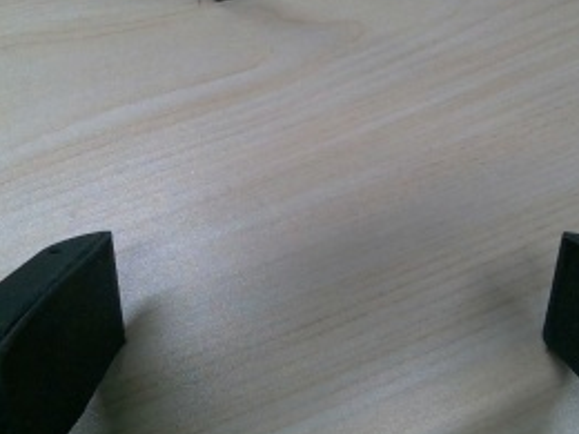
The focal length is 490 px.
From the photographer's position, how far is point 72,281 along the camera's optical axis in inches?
3.11

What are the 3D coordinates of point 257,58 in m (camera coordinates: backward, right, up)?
(-0.160, -0.011, 0.052)

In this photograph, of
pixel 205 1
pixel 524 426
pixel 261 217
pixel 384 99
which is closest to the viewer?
pixel 524 426

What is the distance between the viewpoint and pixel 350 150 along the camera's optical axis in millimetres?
143

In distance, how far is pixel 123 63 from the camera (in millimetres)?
159

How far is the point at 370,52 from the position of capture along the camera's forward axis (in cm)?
16.2

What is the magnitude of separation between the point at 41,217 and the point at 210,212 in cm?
4.6

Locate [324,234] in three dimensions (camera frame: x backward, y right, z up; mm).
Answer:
(-129, 9, -5)

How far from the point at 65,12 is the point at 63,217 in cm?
8.3

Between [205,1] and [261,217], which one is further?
[205,1]

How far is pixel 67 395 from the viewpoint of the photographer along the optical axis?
0.078m

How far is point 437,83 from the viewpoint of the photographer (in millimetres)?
156

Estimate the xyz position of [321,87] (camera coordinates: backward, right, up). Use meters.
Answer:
(-0.154, 0.010, 0.041)

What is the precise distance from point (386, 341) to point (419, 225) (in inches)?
1.33

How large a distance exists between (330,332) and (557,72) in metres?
0.116

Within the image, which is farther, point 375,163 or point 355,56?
point 355,56

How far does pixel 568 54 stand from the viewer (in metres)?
0.163

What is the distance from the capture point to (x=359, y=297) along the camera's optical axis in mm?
121

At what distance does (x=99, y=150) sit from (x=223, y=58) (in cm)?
5.0

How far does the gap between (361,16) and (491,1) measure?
0.048 m

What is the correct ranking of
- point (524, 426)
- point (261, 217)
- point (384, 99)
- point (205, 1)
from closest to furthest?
point (524, 426), point (261, 217), point (384, 99), point (205, 1)

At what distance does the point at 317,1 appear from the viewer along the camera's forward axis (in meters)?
0.174

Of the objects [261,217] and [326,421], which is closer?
[326,421]
